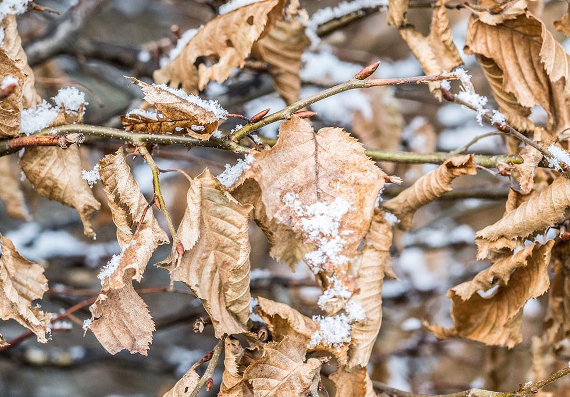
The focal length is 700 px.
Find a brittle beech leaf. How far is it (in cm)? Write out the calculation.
Location: (217, 254)
Opposite edges: (207, 170), (228, 333)
Size in pixels = √((228 − 207)² + (333 − 170)²) = 164 px
Real size ≈ 6.1 cm
Distance from the camera = focal length × real size / size in pixels = 700 × 6.1 / 164 = 26.0 cm
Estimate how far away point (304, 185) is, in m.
0.259
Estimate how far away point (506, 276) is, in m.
0.282
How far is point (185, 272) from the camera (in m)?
0.254
